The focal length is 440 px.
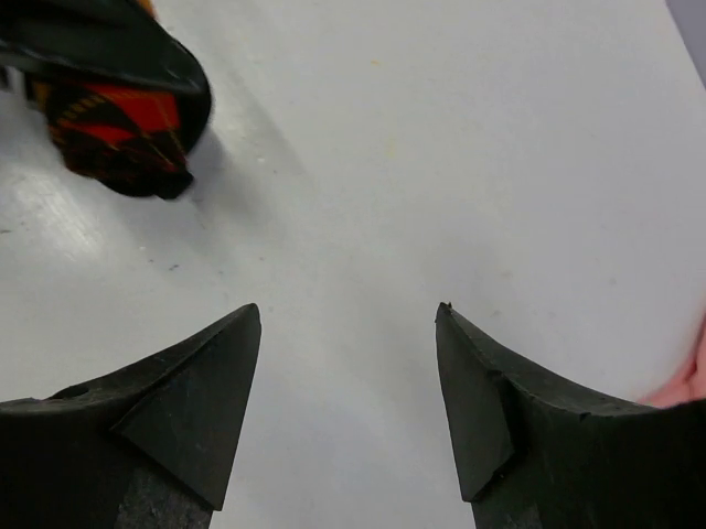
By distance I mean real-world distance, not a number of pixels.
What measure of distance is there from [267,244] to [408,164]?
0.132 meters

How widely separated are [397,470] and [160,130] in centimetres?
31.9

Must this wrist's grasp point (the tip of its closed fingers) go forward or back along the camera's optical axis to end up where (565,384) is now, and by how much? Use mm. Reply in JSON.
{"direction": "back", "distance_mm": 65}

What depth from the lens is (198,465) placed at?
9.6 centimetres

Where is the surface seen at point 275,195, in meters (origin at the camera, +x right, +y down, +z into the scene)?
(-0.066, -0.051, 0.332)

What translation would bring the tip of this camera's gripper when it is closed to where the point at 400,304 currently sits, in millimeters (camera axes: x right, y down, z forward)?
(38, 17, 215)

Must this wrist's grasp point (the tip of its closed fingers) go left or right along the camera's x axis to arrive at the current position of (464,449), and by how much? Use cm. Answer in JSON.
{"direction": "right", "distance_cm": 3.1}

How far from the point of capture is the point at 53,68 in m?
0.173

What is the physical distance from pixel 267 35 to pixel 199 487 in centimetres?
31.9

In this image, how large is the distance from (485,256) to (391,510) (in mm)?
236

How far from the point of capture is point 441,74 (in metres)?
0.362

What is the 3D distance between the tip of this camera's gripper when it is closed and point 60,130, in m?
0.149

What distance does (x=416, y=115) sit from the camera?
358mm

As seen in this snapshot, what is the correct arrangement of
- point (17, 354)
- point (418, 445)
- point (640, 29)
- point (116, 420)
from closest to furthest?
point (116, 420) → point (17, 354) → point (418, 445) → point (640, 29)

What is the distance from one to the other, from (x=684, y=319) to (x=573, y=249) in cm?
16.0

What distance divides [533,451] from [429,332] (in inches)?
12.26

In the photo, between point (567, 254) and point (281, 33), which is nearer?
point (281, 33)

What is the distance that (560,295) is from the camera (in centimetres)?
40.5

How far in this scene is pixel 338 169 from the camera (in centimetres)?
34.4

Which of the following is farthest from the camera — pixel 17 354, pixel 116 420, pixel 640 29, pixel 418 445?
pixel 640 29

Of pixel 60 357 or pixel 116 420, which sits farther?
pixel 60 357

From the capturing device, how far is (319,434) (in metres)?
0.352

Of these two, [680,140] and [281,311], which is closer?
[281,311]

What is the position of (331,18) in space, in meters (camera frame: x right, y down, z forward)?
(-0.024, -0.190, 0.336)

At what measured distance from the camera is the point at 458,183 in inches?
14.64

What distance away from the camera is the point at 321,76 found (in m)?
0.336

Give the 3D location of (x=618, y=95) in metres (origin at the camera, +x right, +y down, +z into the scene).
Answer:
(0.245, -0.160, 0.411)
